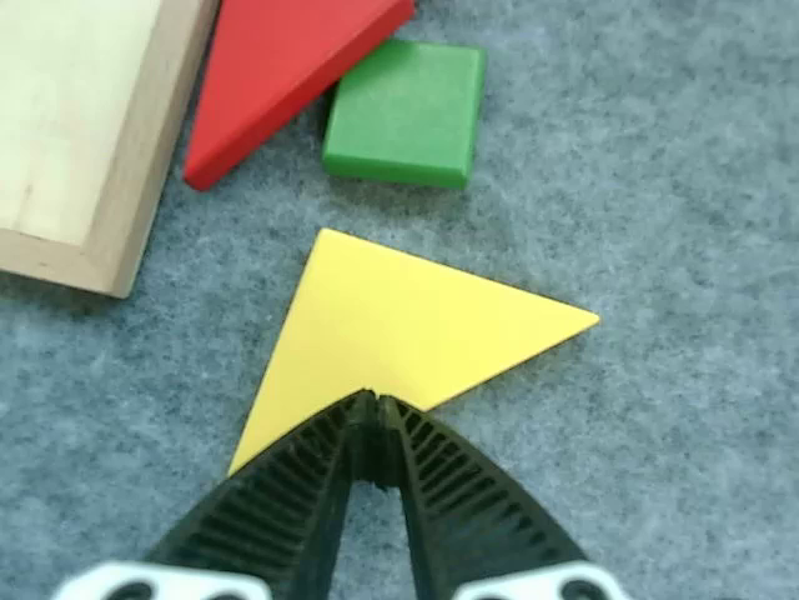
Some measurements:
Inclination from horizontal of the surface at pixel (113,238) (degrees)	8°
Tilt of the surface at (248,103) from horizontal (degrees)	13°
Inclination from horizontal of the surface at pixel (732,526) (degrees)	0°
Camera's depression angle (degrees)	81°
